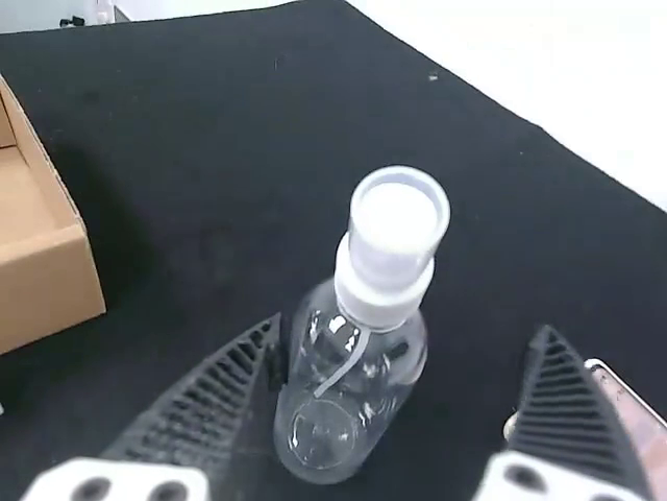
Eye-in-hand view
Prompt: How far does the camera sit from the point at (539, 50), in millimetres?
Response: 409 millimetres.

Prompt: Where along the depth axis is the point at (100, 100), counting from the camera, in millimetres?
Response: It's 315 millimetres away.

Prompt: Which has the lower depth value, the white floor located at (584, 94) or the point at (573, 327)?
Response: the point at (573, 327)

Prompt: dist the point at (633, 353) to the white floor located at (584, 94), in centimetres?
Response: My estimate is 23.8 centimetres.

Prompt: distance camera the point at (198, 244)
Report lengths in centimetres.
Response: I'd say 25.1 centimetres.

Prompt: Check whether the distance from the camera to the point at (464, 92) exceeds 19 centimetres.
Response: Yes.

